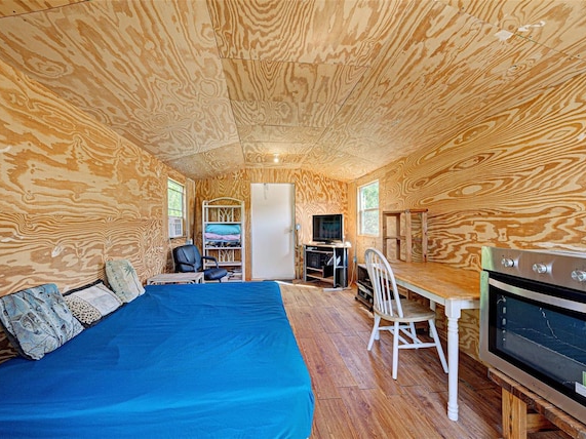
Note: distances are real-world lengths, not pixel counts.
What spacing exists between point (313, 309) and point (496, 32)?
329cm

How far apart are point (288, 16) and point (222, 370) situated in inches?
75.4

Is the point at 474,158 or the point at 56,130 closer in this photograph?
the point at 56,130

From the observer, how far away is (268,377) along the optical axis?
3.74 feet

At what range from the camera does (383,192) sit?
3.99 metres

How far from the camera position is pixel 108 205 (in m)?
2.31

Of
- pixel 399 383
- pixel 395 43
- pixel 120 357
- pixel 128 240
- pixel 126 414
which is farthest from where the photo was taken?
pixel 128 240

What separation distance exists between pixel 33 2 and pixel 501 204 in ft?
10.2

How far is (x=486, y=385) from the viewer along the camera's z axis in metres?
1.90

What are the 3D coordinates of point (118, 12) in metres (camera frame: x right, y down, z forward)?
(-0.91, -1.07, 1.29)

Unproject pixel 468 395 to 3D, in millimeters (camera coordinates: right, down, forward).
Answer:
(1260, 1266, 1793)

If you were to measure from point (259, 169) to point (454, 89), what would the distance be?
4050 millimetres

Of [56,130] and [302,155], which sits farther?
[302,155]

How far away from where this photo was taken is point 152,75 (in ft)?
5.87

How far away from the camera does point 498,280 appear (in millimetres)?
1375

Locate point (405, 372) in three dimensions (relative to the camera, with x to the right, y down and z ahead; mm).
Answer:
(931, 1270, 2062)

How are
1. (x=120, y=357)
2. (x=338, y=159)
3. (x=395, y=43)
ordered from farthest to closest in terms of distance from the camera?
(x=338, y=159)
(x=395, y=43)
(x=120, y=357)

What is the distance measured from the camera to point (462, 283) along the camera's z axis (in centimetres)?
191

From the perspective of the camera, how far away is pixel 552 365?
44.0 inches

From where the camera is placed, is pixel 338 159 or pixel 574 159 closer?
pixel 574 159

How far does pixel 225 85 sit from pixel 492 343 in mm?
2596

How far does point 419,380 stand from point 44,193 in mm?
3006

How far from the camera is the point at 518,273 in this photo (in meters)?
1.24
